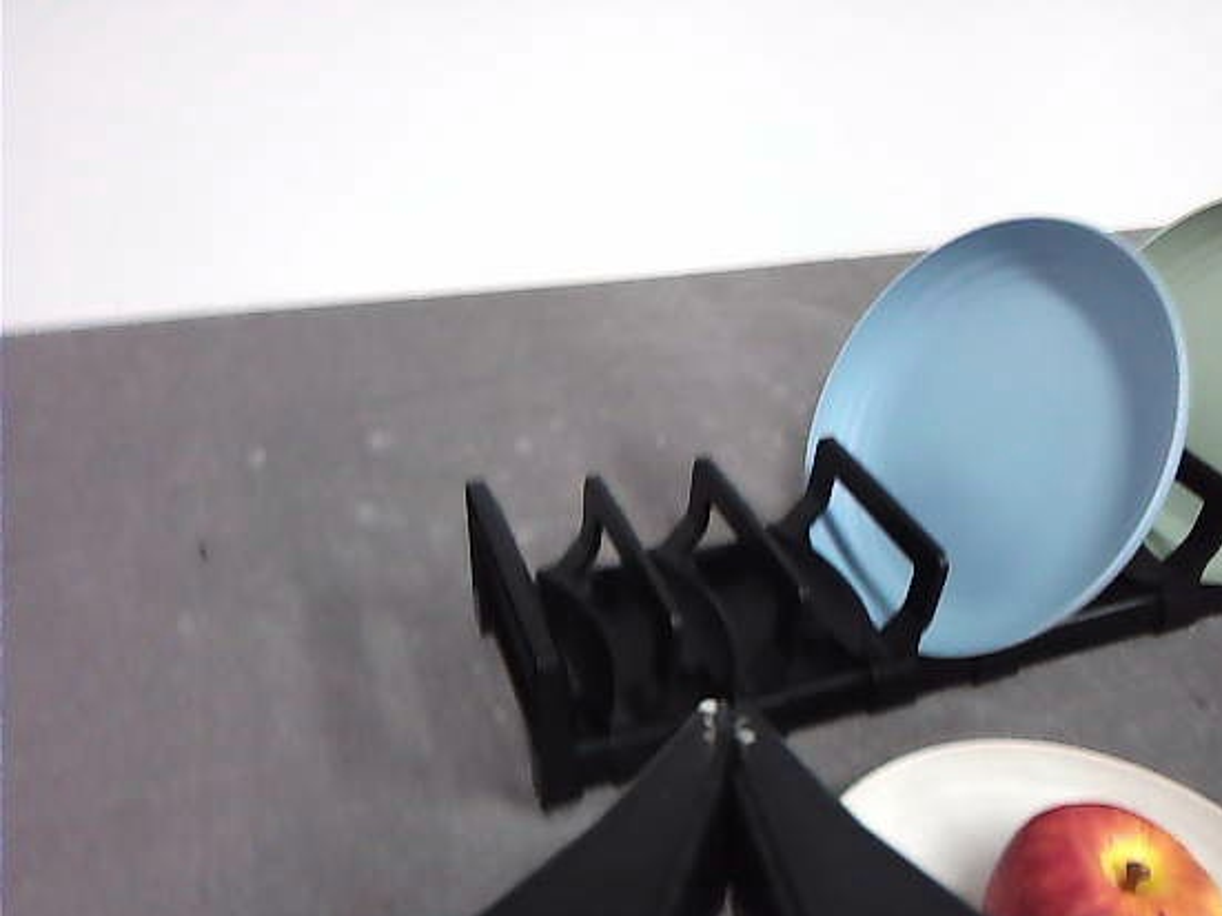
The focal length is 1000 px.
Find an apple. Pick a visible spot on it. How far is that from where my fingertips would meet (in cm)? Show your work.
Where the fingertips would meet: pixel (735, 775), depth ~ 12.3 cm
Apple: pixel (1087, 863), depth ~ 31.1 cm
Ahead = object depth - fingertip depth = 31.1 - 12.3 = 18.8 cm
Right of the fingertips ~ 11.0 cm
Down from the fingertips ~ 7.2 cm
Total distance = sqrt(ahead**2 + right**2 + down**2) = sqrt(18.8**2 + 11.0**2 + 7.2**2) = 22.9 cm
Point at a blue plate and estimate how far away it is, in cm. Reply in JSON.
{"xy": [1007, 387], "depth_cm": 46.4}
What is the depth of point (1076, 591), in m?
0.387
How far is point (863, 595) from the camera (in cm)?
48.2
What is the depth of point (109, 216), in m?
0.639
